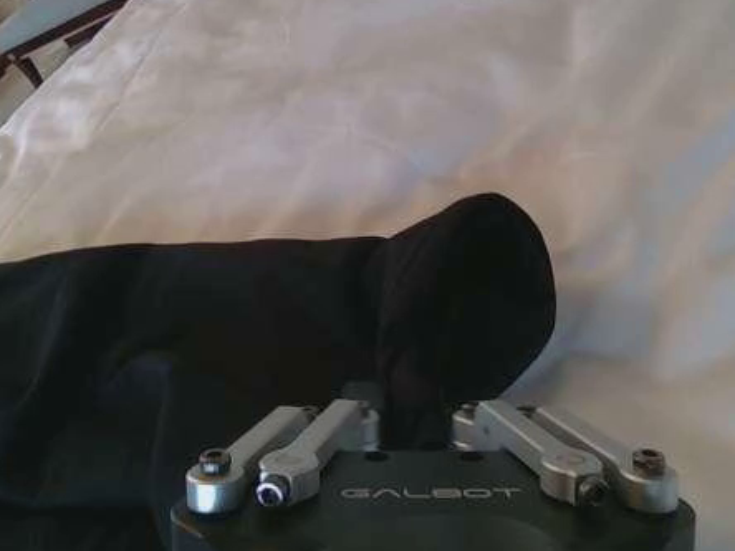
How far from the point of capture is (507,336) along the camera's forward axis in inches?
8.50

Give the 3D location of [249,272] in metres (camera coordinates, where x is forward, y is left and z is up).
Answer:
(0.285, 0.052, 0.002)

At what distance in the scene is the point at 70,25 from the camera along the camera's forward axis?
3.287m

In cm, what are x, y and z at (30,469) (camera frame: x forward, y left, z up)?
(26.5, 13.6, -7.8)

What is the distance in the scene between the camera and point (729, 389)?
0.584ft

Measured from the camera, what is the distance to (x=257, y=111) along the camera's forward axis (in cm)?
43.6

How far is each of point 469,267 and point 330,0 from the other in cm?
38.0

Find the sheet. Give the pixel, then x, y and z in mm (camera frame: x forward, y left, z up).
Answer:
(517, 43), at (352, -83, 129)

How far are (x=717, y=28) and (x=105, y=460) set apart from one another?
308mm

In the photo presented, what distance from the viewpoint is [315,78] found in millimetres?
434

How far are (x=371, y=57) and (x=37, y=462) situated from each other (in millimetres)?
301

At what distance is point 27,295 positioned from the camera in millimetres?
342

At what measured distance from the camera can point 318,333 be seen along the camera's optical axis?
25.2 centimetres

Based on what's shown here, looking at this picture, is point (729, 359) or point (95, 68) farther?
point (95, 68)

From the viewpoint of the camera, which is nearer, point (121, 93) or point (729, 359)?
point (729, 359)

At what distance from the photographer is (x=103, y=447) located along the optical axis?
25.6cm

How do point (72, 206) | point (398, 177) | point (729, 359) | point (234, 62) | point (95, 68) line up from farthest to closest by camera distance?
point (95, 68)
point (234, 62)
point (72, 206)
point (398, 177)
point (729, 359)

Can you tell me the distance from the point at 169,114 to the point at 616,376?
413 mm
